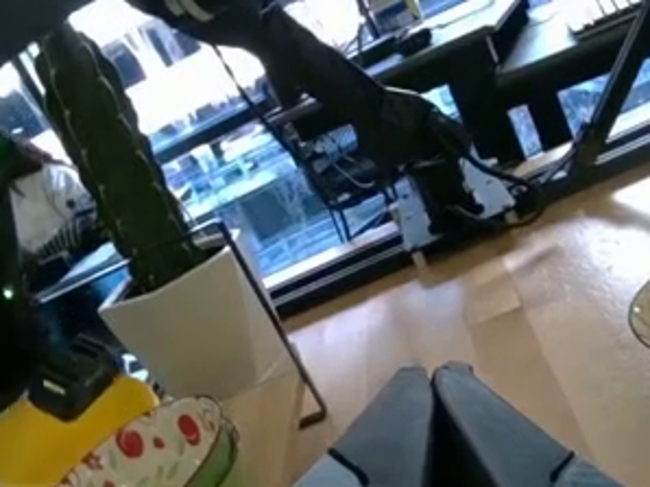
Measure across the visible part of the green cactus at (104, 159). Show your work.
Real size ≈ 6.0 cm
Edges: (81, 171), (147, 138)
Size in pixels = √((147 − 81)² + (171 − 138)²) = 74 px
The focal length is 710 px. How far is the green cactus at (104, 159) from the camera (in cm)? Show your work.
Distance from the camera = focal length × real size ÷ size in pixels = 710 × 6.0 ÷ 74 = 57.6 cm
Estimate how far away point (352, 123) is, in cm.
70.3
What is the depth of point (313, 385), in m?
0.571
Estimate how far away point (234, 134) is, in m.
3.283
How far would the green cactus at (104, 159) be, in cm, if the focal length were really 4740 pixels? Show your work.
Distance from the camera = focal length × real size ÷ size in pixels = 4740 × 6.0 ÷ 74 = 384.3 cm
